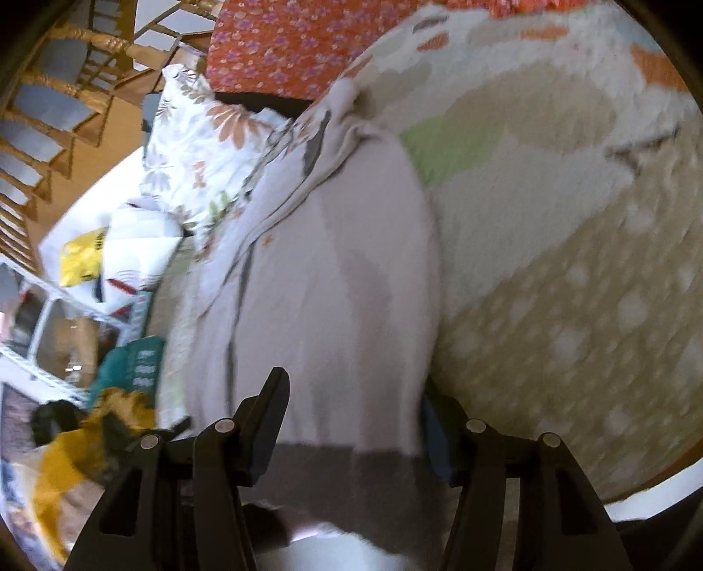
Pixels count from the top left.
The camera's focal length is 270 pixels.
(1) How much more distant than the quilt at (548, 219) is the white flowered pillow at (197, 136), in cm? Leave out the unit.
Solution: 40
